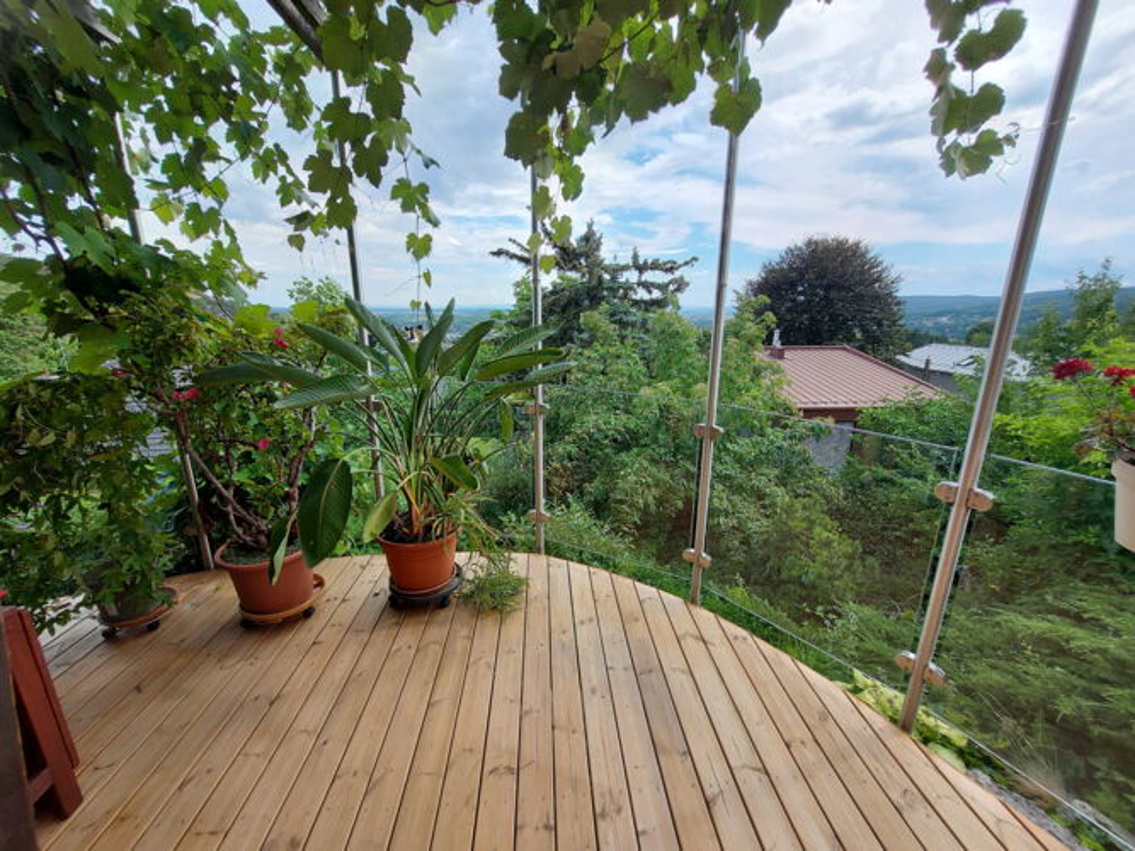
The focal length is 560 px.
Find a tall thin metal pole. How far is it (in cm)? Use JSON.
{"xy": [713, 378], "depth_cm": 194.0}
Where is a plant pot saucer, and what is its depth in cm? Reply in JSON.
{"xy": [286, 613], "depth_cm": 201.4}
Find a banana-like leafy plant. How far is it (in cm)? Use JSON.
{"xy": [409, 422], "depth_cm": 203.4}
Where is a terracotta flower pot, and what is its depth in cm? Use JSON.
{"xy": [268, 591], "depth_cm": 197.6}
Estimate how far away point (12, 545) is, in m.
1.61
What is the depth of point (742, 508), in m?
2.07
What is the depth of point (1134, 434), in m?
1.32
